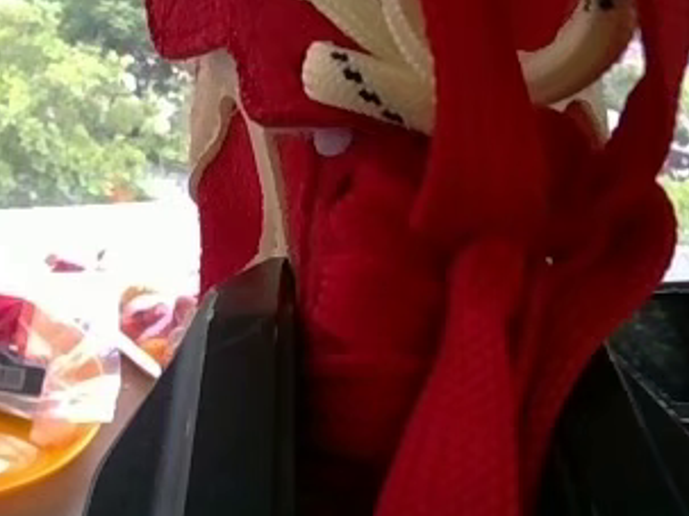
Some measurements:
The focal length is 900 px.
From this vantage point, how far off is the spot at pixel (310, 423)? Around 7cm.
How far is it from the spot at pixel (310, 423) over to the spot at pixel (594, 192)? Somewhere around 3cm.
What's the camera depth reading for the spot at pixel (376, 10)? 8cm or so.
How far does the spot at pixel (626, 3) sit from the spot at pixel (255, 228)? Looks like 5cm.
How far back from the spot at pixel (508, 201) is the spot at pixel (255, 228) along the optical axis? By about 3cm.
Tell me how far into the scene the spot at pixel (626, 3) sits, measured from the camera. 6cm.
